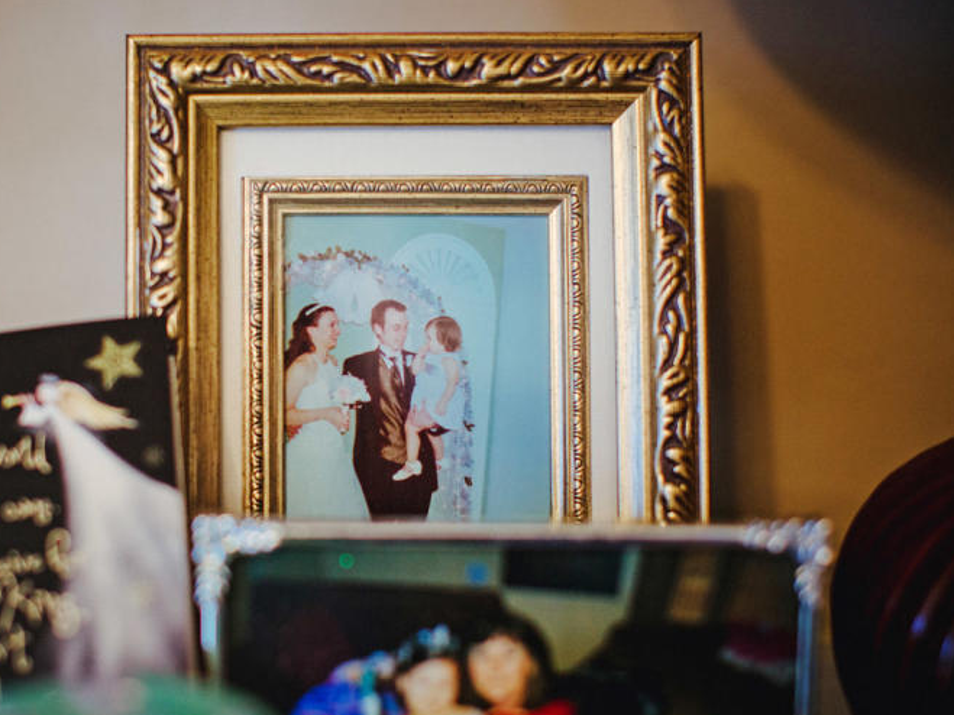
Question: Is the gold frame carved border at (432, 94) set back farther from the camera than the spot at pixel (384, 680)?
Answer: Yep.

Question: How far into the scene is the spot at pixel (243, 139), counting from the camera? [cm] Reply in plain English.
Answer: The camera sees the spot at pixel (243, 139) at a depth of 49.5 cm.

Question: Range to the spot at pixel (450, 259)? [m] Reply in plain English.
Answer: The spot at pixel (450, 259) appears at a camera distance of 0.493 m.

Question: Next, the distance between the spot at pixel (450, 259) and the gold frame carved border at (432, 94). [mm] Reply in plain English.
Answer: Measured point to point, the spot at pixel (450, 259) and the gold frame carved border at (432, 94) are 70 mm apart.

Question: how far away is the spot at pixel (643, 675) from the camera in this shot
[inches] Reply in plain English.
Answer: The depth of the spot at pixel (643, 675) is 14.2 in.

